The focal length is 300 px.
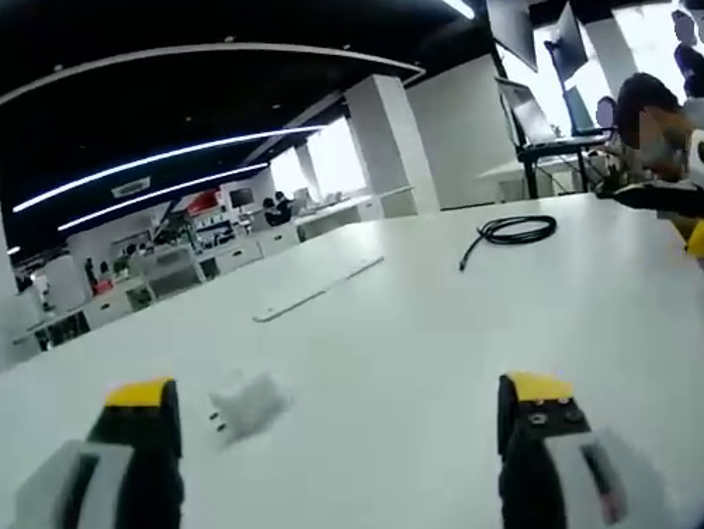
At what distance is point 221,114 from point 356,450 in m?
4.743

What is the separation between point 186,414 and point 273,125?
5711 mm

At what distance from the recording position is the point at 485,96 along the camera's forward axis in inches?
156.17

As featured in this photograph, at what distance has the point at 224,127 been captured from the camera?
4.273 meters

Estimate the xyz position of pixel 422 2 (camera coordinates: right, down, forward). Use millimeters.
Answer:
(868, -2940, 2306)

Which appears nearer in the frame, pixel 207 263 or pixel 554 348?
pixel 554 348

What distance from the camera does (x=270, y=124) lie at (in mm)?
4969

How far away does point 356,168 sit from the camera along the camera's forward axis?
18.180ft

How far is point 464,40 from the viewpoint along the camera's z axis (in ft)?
11.011

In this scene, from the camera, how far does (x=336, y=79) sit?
400.7 cm

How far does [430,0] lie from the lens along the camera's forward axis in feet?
7.488

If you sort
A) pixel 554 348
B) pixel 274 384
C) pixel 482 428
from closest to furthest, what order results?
pixel 482 428, pixel 554 348, pixel 274 384

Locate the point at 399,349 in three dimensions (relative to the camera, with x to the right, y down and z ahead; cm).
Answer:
(4.7, 8.3, 27.9)

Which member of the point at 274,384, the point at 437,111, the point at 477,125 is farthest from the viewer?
the point at 437,111

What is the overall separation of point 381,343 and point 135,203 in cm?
678.9

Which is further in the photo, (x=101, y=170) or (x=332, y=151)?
(x=332, y=151)

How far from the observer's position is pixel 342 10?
7.342 ft

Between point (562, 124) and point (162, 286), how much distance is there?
506.0 cm

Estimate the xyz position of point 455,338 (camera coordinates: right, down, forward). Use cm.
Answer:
(9.9, 7.1, 26.4)

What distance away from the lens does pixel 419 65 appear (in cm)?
407.0

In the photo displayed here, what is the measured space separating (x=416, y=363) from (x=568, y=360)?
132 millimetres

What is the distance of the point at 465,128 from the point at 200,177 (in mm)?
5302

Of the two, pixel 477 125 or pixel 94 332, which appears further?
pixel 477 125
